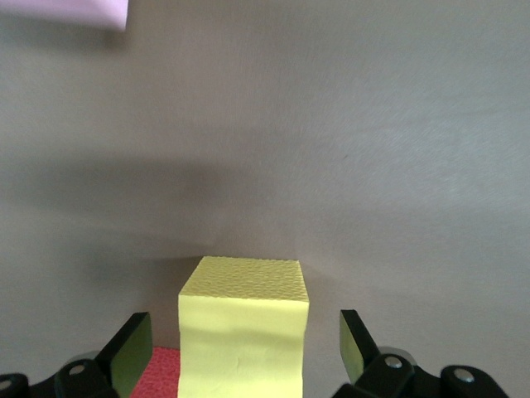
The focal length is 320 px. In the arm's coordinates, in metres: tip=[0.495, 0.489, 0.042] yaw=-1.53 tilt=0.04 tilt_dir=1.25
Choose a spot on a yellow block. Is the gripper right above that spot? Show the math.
Yellow block: pixel (243, 307)
Going straight down, the gripper lands at: (245, 317)
Gap right in the image ≈ 0.002 m
Gap up in the image ≈ 0.015 m
Image right, in the arm's axes = (cos(yaw), sin(yaw)) = (cos(-1.53), sin(-1.53)) = (0.041, -0.999)
Image up, in the arm's axes = (-sin(yaw), cos(yaw)) = (0.999, 0.041)
Move = gap right × image right + gap up × image up = 0.002 × (0.041, -0.999) + 0.015 × (0.999, 0.041) = (0.015, -0.001) m
Target = tip + move = (0.495, 0.489) + (0.015, -0.001) = (0.510, 0.488) m
Length of the move = √(0.015² + (-0.001)²) = 0.015 m
Lined up (within 0.02 m)? 0.015 < 0.02, so yes
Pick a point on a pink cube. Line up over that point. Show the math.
Pink cube: pixel (98, 12)
Going straight down, the gripper lands at: (245, 317)
Gap right in the image ≈ -0.087 m
Gap up in the image ≈ 0.168 m
Image right, in the arm's axes = (cos(yaw), sin(yaw)) = (cos(-1.53), sin(-1.53)) = (0.041, -0.999)
Image up, in the arm's axes = (-sin(yaw), cos(yaw)) = (0.999, 0.041)
Move = gap right × image right + gap up × image up = -0.087 × (0.041, -0.999) + 0.168 × (0.999, 0.041) = (0.164, 0.094) m
Target = tip + move = (0.495, 0.489) + (0.164, 0.094) = (0.659, 0.583) m
Length of the move = √(0.164² + 0.094²) = 0.189 m
Lined up to begin with (within 0.02 m)? 0.189 ≥ 0.02, so no
